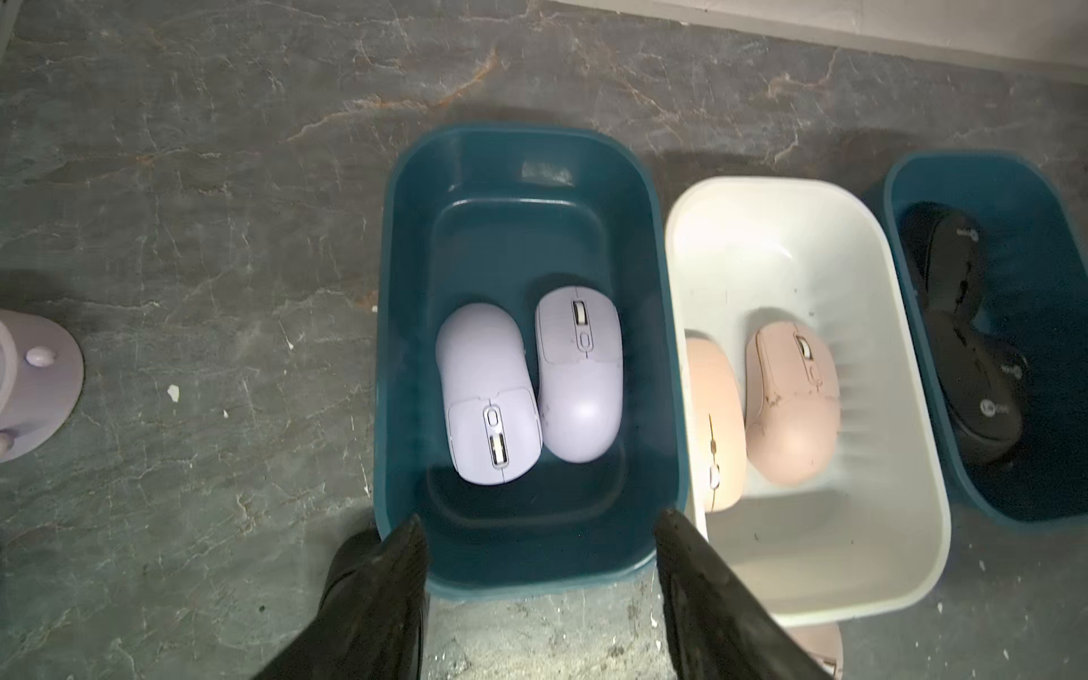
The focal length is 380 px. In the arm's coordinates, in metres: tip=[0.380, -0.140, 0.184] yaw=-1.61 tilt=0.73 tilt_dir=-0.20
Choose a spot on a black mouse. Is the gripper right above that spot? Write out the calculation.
Black mouse: pixel (984, 409)
Going straight down, the gripper lands at: (509, 475)
Error right in the image ≈ 0.299 m
Error up in the image ≈ 0.036 m
Image right, in the arm's axes = (cos(yaw), sin(yaw)) = (cos(-1.61), sin(-1.61)) = (-0.039, -0.999)
Image up, in the arm's axes = (-sin(yaw), cos(yaw)) = (0.999, -0.039)
Move = error right · image right + error up · image up = 0.299 · (-0.039, -0.999) + 0.036 · (0.999, -0.039) = (0.024, -0.300) m
Target = tip + move = (0.380, -0.140) + (0.024, -0.300) = (0.404, -0.440) m
Distance to move = √(0.024² + (-0.300)²) = 0.301 m
Lined up (within 0.02 m)? 0.301 ≥ 0.02, so no
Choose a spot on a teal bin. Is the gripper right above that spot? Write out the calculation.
Teal bin: pixel (523, 211)
Going straight down, the gripper lands at: (509, 475)
Error right in the image ≈ 0.008 m
Error up in the image ≈ 0.177 m
Image right, in the arm's axes = (cos(yaw), sin(yaw)) = (cos(-1.61), sin(-1.61)) = (-0.039, -0.999)
Image up, in the arm's axes = (-sin(yaw), cos(yaw)) = (0.999, -0.039)
Move = error right · image right + error up · image up = 0.008 · (-0.039, -0.999) + 0.177 · (0.999, -0.039) = (0.177, -0.015) m
Target = tip + move = (0.380, -0.140) + (0.177, -0.015) = (0.557, -0.155) m
Distance to move = √(0.177² + (-0.015)²) = 0.178 m
Lined up (within 0.02 m)? 0.178 ≥ 0.02, so no
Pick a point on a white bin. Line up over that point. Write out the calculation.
White bin: pixel (776, 249)
Going straight down, the gripper lands at: (509, 475)
Error right in the image ≈ 0.212 m
Error up in the image ≈ 0.157 m
Image right, in the arm's axes = (cos(yaw), sin(yaw)) = (cos(-1.61), sin(-1.61)) = (-0.039, -0.999)
Image up, in the arm's axes = (-sin(yaw), cos(yaw)) = (0.999, -0.039)
Move = error right · image right + error up · image up = 0.212 · (-0.039, -0.999) + 0.157 · (0.999, -0.039) = (0.149, -0.218) m
Target = tip + move = (0.380, -0.140) + (0.149, -0.218) = (0.529, -0.358) m
Distance to move = √(0.149² + (-0.218)²) = 0.264 m
Lined up before moving (within 0.02 m)? 0.264 ≥ 0.02, so no
